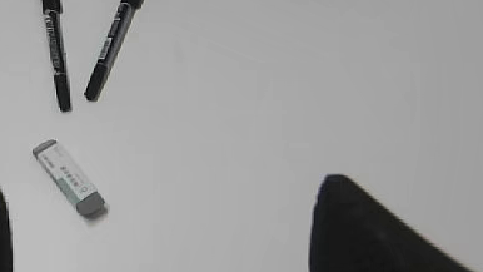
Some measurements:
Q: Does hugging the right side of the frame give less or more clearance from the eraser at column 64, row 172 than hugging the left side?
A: More.
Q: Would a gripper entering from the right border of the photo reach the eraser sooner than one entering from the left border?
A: No.
